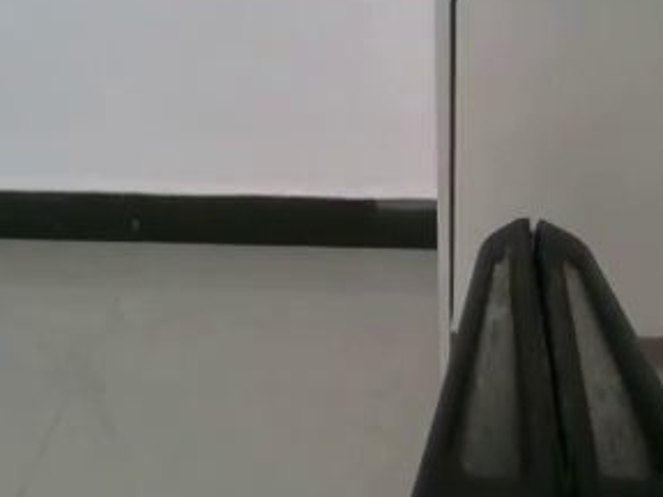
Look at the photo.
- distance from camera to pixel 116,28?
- About 73.6 centimetres from the camera.
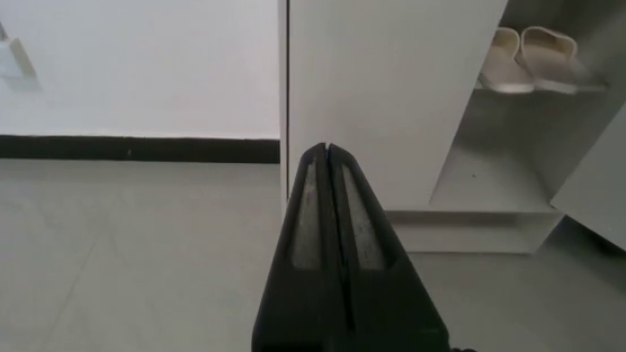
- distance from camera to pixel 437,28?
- About 38.8 centimetres from the camera.
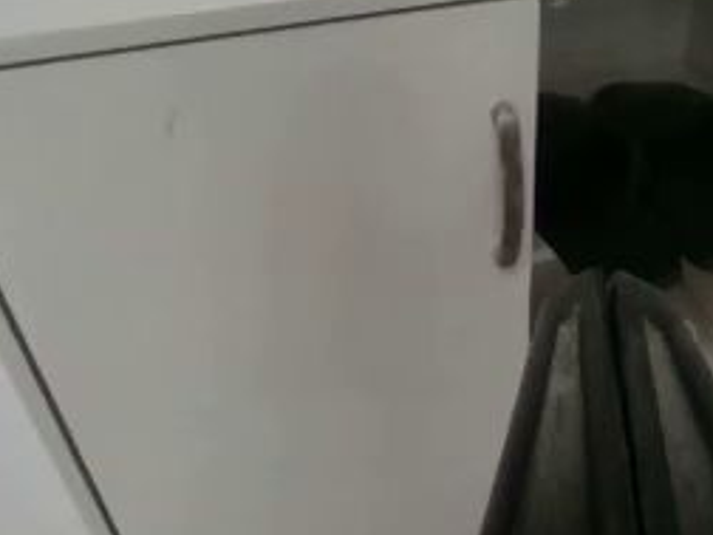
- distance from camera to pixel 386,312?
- About 42.5 centimetres from the camera.
